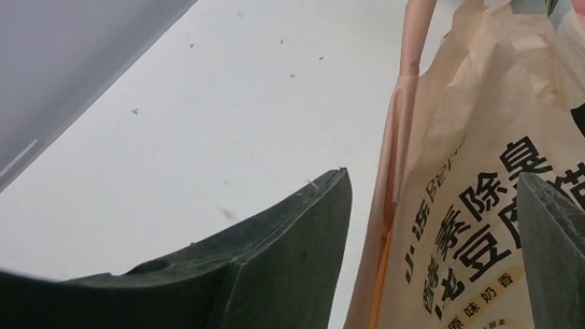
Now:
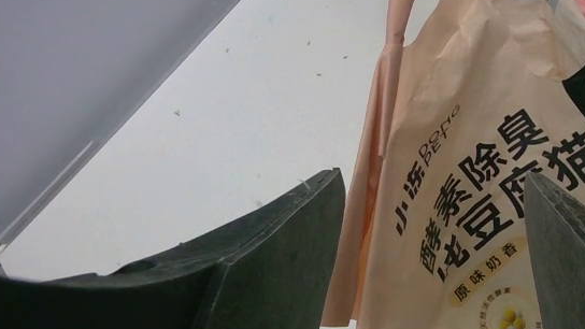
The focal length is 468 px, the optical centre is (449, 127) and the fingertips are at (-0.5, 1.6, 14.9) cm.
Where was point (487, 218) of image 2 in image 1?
[484, 249]
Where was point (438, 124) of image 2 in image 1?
[446, 158]
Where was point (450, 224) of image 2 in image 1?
[447, 257]
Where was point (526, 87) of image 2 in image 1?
[531, 114]
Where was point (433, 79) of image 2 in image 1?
[445, 110]
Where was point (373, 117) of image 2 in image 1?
[388, 158]
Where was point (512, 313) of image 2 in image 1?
out of view
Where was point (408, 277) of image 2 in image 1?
[404, 320]
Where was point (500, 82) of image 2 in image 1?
[505, 108]
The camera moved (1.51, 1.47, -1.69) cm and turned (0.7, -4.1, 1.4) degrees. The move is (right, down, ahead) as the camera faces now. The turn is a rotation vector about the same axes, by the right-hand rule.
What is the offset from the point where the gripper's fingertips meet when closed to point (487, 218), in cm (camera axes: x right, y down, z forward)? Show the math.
In image 1: (484, 249)
Lens distortion: small
With the camera's turn undone = (484, 249) rotated by (-0.7, 4.1, -1.4) degrees = (521, 255)
Disparity in y = 255 − 218 = 37 px
Pixels from centre = 255 − 127 = 128 px
Depth = (focal length × move down − pixels from centre × move ahead) ÷ disparity = (468 × 1.47 − 128 × (-1.69)) ÷ 37 = (687.96 − (-216.32)) ÷ 37 = 904.28 ÷ 37 = 24.4 cm
Right of the camera = (x − centre x) × depth ÷ focal length = (487 − 449) × 24.4 ÷ 468 = 2.0 cm
Down from the camera = (y − centre y) × depth ÷ focal length = (218 − 127) × 24.4 ÷ 468 = 4.7 cm
From the fingertips = (right, down, depth) − fingertips = (2.0, 4.7, 24.4) − (-0.5, 1.6, 14.9) = (2.5, 3.1, 9.5) cm
If I closed now, would that point be between the fingertips? no
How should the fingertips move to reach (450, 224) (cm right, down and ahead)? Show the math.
In image 1: (447, 257)
Lens distortion: small
With the camera's turn undone = (447, 257) rotated by (-0.7, 4.1, -1.4) degrees = (484, 263)
Disparity in y = 263 − 224 = 39 px
Pixels from centre = 263 − 127 = 136 px
Depth = (focal length × move down − pixels from centre × move ahead) ÷ disparity = (468 × 1.47 − 136 × (-1.69)) ÷ 39 = (687.96 − (-229.84)) ÷ 39 = 917.8 ÷ 39 = 23.5 cm
Right of the camera = (x − centre x) × depth ÷ focal length = (450 − 449) × 23.5 ÷ 468 = 0.1 cm
Down from the camera = (y − centre y) × depth ÷ focal length = (224 − 127) × 23.5 ÷ 468 = 4.9 cm
From the fingertips = (right, down, depth) − fingertips = (0.1, 4.9, 23.5) − (-0.5, 1.6, 14.9) = (0.6, 3.3, 8.6) cm
If I closed now, would that point be between the fingertips? no
